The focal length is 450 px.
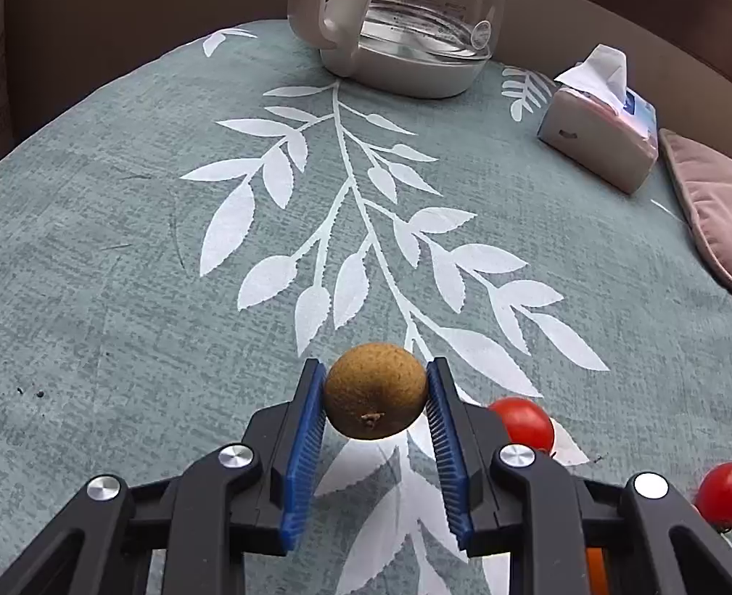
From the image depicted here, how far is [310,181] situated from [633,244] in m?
0.19

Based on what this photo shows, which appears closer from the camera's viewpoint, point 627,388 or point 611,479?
point 611,479

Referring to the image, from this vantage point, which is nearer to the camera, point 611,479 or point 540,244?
point 611,479

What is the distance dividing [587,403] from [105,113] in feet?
0.90

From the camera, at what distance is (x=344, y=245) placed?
18.6cm

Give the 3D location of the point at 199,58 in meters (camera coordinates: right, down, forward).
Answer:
(-0.115, -0.160, 0.257)

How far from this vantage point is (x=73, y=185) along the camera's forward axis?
0.542 feet

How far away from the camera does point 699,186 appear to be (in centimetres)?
29.0

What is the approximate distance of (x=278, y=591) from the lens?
0.10m

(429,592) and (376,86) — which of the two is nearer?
(429,592)

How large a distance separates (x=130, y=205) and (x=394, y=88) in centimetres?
21.7

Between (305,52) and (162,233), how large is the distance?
0.23 m

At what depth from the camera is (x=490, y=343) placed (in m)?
0.17

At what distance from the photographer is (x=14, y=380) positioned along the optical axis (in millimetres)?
111

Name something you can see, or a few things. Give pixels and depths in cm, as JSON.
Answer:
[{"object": "tissue pack", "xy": [598, 120], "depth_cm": 27.3}, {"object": "small brown round fruit", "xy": [375, 390], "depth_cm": 10.7}, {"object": "leaf-print cloth", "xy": [91, 251], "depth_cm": 15.0}]

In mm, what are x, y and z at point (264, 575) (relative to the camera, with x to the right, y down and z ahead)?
(-28, 77, 103)

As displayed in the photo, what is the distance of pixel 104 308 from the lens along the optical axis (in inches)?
5.47

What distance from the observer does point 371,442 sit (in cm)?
13.7
